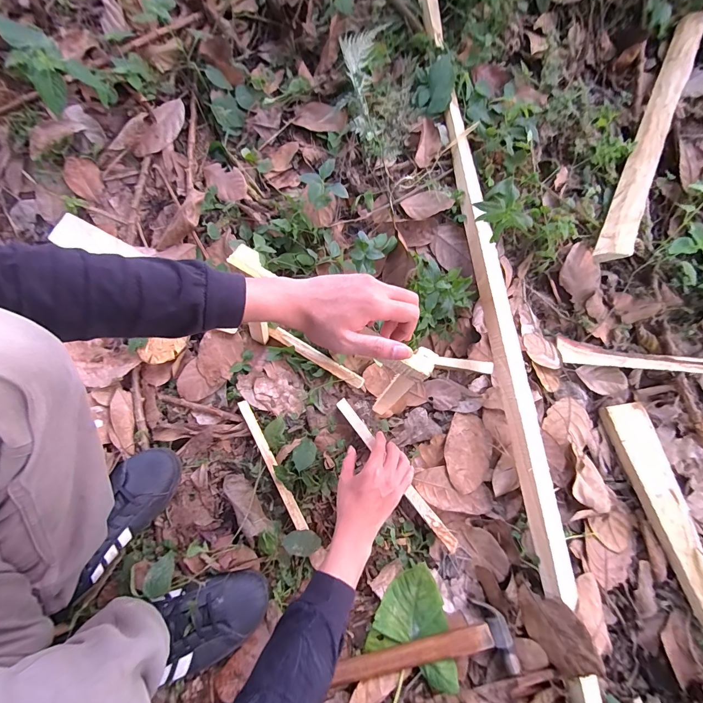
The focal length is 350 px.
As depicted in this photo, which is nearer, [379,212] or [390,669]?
[390,669]

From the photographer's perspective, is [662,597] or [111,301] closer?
[111,301]

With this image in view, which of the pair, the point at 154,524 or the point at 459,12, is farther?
the point at 459,12

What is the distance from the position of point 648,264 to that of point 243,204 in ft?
2.49

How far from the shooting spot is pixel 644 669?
531 millimetres

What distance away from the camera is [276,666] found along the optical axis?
35.0 cm

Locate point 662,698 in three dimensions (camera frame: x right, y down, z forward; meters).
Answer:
(0.461, 0.514, 0.511)

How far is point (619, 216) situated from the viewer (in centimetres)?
62.4

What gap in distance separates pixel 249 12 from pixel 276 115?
280mm

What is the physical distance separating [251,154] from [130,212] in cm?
24.9

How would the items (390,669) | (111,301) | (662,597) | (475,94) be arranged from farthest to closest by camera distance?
(475,94) > (662,597) > (390,669) > (111,301)

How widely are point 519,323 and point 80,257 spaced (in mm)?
653

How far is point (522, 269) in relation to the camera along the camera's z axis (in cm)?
65.8

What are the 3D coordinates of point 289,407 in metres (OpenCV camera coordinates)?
(-0.108, 0.098, 0.607)

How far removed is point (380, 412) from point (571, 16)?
95.5 cm

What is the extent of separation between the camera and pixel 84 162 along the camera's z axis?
0.61m

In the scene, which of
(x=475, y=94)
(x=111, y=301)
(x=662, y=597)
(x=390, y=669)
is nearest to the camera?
(x=111, y=301)

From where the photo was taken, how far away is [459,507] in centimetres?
57.0

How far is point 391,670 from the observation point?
0.49m

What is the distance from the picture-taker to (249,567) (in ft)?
1.69

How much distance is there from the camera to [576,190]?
2.208ft

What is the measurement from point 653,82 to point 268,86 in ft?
2.70

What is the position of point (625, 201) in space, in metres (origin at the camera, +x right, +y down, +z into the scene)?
(0.498, -0.273, 0.630)
